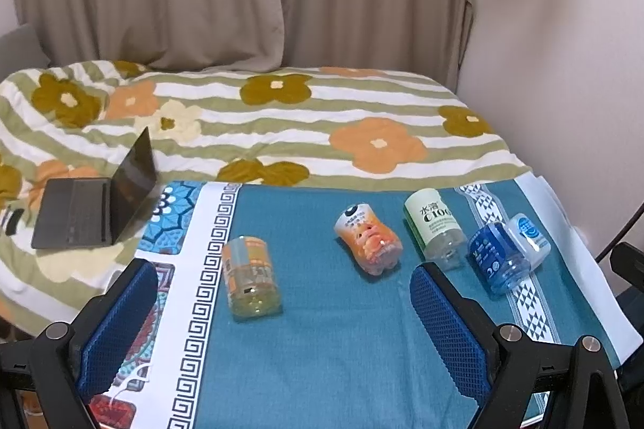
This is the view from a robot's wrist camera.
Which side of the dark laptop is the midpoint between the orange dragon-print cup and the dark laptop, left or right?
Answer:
right
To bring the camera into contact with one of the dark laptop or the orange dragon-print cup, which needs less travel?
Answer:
the orange dragon-print cup
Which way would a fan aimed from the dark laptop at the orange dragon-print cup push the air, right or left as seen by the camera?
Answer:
right
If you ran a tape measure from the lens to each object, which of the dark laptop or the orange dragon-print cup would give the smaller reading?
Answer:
the orange dragon-print cup
